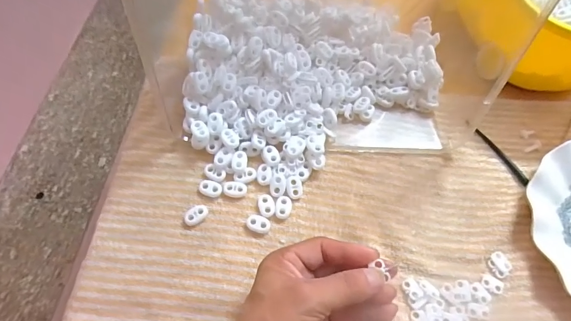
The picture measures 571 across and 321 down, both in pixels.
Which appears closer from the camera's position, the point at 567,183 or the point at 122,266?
the point at 122,266

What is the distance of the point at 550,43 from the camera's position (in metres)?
0.357

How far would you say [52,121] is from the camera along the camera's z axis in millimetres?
989

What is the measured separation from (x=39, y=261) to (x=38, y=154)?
28.1cm

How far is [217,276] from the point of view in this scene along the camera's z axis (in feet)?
1.079

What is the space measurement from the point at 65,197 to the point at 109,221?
669mm

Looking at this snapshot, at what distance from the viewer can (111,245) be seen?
0.336 m

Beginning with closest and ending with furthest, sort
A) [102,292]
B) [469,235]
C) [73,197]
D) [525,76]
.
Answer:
[102,292], [469,235], [525,76], [73,197]

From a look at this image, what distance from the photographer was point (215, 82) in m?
0.376

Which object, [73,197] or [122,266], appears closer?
[122,266]

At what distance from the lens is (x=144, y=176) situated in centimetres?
36.8

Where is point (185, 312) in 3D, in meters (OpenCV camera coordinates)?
(-0.085, 0.129, 0.314)

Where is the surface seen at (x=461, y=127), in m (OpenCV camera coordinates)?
(0.189, -0.035, 0.396)

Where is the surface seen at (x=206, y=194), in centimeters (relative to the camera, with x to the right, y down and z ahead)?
(-7.6, 3.3, 35.7)

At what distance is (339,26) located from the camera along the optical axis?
15.82 inches

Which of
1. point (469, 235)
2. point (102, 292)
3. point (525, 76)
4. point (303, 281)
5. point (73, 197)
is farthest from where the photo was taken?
point (73, 197)

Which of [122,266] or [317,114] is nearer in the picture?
[122,266]

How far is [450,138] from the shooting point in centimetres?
38.8

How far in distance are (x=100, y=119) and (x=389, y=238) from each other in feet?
3.015

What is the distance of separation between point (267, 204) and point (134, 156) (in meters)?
0.143

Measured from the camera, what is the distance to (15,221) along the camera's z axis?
0.878m

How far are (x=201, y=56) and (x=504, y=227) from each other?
343 mm

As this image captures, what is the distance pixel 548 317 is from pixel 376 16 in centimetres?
33.2
